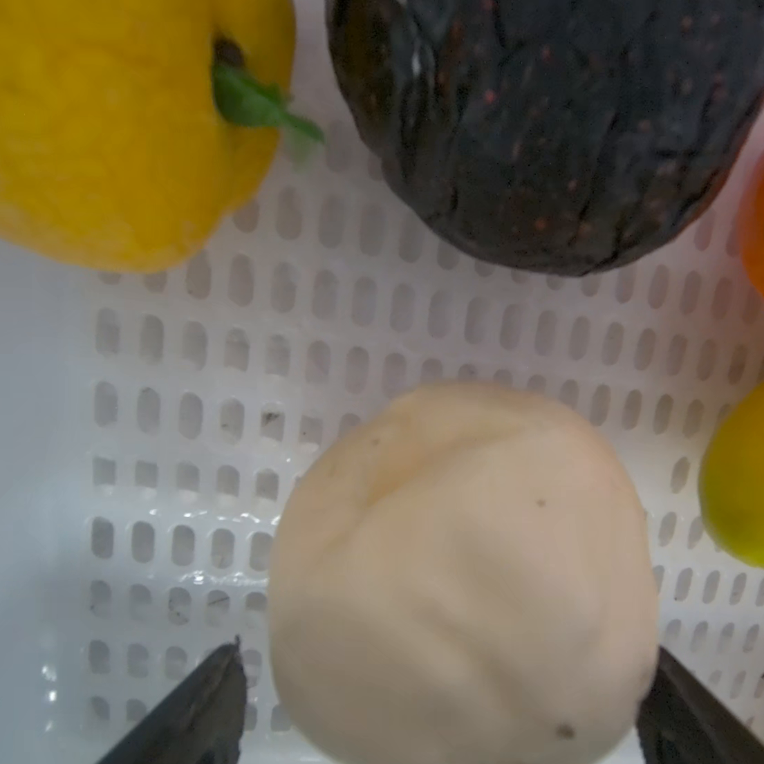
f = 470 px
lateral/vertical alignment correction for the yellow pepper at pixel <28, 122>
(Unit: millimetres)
Left: 46 millimetres, up: 91 millimetres.
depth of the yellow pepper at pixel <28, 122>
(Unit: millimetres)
52 millimetres.
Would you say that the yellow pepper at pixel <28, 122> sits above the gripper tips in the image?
Yes.
